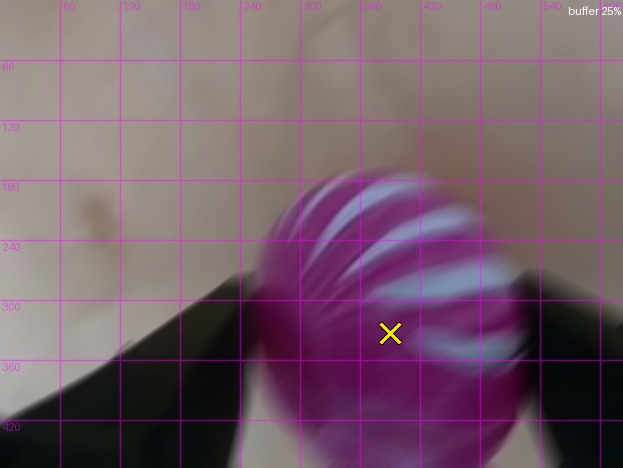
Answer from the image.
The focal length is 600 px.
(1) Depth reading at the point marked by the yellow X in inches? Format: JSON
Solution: {"estimate_in": 3.4}
